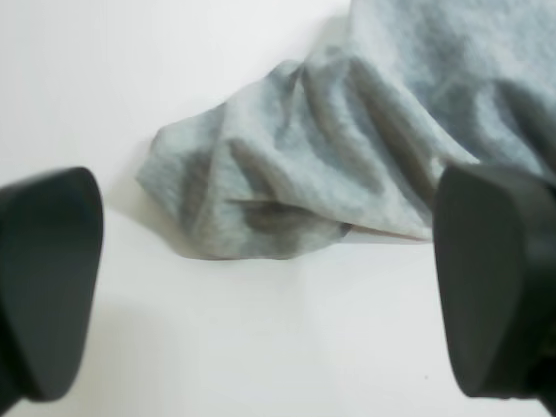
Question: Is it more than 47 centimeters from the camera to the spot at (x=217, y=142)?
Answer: Nope

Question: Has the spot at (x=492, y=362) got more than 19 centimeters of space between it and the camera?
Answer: Nope

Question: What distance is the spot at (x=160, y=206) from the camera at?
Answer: 24.7 centimeters from the camera.

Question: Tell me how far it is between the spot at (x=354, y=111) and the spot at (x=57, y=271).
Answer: Close to 13.8 centimeters.

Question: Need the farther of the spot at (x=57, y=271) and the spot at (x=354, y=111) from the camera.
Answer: The spot at (x=354, y=111).

